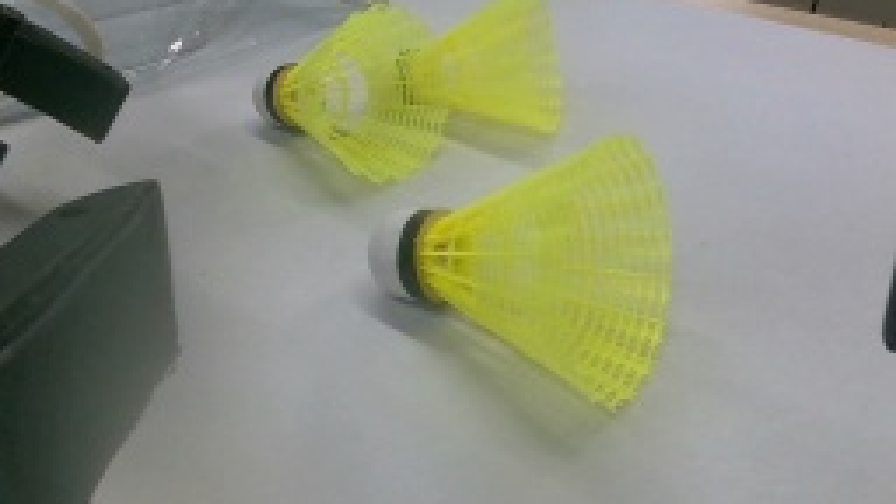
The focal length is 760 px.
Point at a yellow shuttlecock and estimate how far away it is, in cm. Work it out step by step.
Location: (341, 96)
Edges: (324, 44), (414, 168)
Apparent size = sqrt((414 - 324)^2 + (168 - 44)^2) = 153 px
Physical size: about 5.9 cm
Depth = focal length * physical size / apparent size = 760 * 5.9 / 153 = 29.3 cm
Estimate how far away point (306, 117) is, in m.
0.29
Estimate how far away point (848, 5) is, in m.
1.48
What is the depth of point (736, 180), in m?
0.28
